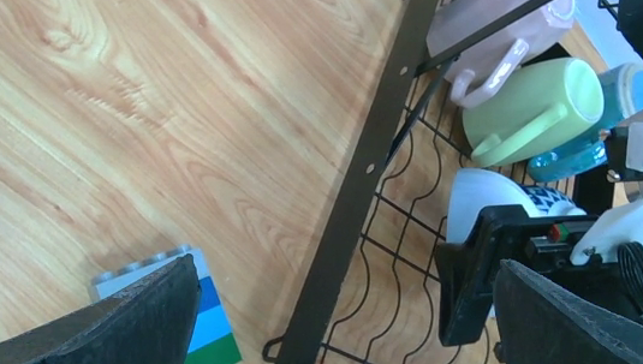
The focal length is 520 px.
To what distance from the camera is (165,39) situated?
1.247 feet

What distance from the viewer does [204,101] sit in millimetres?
386

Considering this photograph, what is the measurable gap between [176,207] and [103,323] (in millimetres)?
267

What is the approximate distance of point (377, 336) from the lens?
405 millimetres

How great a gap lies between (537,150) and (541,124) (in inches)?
2.16

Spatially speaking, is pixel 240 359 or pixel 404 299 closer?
pixel 240 359

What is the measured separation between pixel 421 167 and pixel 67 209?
294mm

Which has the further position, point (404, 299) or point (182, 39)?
point (404, 299)

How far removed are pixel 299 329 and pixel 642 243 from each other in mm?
205

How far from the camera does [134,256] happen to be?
33.5cm

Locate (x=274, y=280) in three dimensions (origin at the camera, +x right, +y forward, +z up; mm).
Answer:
(-34, 382, -73)

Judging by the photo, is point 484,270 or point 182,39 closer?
point 484,270

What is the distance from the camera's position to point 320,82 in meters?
0.445

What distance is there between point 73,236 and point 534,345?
286 mm

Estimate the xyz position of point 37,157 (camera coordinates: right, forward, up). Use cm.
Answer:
(-16.9, 32.0, 1.4)

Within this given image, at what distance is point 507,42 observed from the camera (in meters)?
0.424

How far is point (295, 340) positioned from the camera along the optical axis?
0.331m

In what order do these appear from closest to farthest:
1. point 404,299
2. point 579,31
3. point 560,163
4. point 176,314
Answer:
point 176,314 → point 404,299 → point 560,163 → point 579,31

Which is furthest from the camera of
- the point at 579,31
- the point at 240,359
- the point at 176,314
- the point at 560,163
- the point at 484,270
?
the point at 579,31

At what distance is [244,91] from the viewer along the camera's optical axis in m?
0.405

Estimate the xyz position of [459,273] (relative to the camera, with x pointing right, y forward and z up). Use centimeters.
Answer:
(8.2, 30.3, -5.4)

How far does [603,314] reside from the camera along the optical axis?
0.332ft

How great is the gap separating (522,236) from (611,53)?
0.598m
